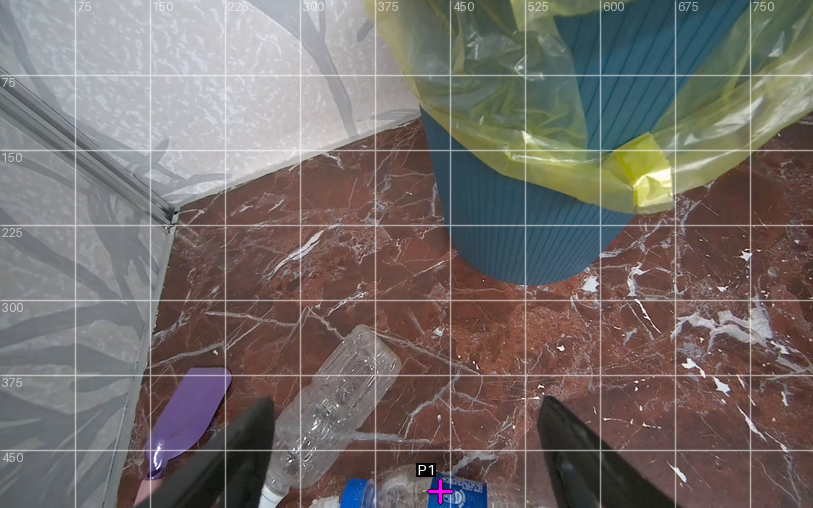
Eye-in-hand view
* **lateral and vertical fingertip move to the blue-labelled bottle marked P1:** 26 millimeters to the right and 154 millimeters down
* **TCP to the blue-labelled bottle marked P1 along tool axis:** 50 millimeters
